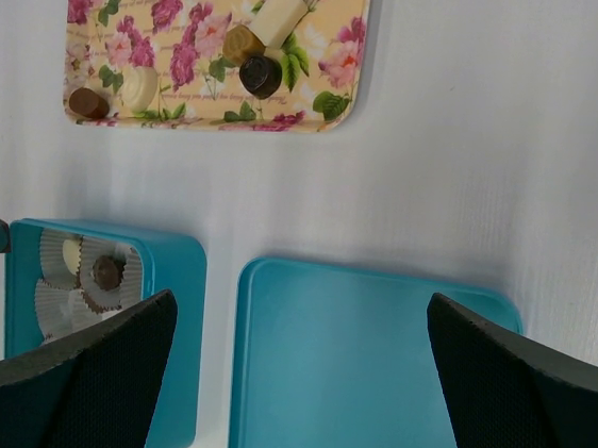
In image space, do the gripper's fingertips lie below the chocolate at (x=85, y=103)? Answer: yes
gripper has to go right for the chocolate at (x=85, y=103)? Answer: no
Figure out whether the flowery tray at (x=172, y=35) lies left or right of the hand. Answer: left
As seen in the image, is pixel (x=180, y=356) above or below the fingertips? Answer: below
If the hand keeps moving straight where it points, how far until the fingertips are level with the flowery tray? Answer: 0.261 meters
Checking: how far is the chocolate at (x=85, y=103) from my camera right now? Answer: 0.363 meters
